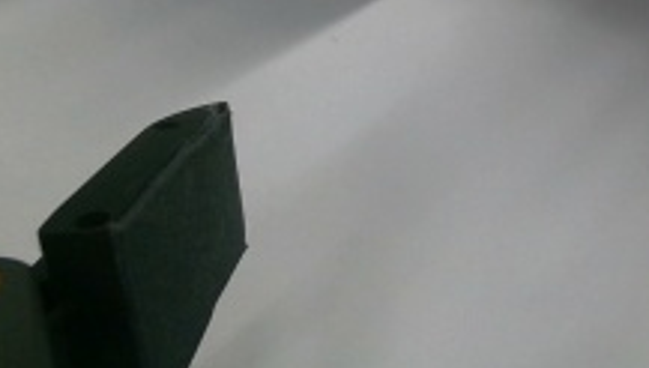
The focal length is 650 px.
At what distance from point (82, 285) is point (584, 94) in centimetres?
17.6

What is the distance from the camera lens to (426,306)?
162 mm

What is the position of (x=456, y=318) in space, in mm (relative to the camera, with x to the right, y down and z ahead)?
(34, 34, 162)

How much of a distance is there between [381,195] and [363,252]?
0.057 ft

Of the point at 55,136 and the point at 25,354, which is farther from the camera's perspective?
the point at 55,136

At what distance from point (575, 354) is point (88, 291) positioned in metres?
0.130

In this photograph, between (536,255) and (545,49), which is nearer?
(536,255)

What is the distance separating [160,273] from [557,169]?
14.0 centimetres

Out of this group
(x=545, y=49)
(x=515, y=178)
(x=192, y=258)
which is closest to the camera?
(x=192, y=258)

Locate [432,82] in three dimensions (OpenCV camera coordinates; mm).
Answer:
(33, -31, 195)

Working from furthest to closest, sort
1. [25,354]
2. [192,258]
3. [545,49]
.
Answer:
[545,49] → [192,258] → [25,354]

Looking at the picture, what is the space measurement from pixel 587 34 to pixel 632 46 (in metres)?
0.018

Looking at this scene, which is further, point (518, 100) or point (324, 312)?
point (518, 100)

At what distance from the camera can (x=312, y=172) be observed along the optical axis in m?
0.174

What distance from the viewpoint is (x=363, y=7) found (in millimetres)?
203

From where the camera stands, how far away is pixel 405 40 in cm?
20.0

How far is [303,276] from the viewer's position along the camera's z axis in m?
0.160

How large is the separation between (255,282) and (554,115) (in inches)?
4.24

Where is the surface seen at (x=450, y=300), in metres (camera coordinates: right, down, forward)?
(0.032, 0.030, 0.164)

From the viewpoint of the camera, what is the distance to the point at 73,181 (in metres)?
0.161

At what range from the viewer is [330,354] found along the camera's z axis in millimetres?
153

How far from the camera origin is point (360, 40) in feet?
0.646

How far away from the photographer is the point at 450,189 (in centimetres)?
17.9
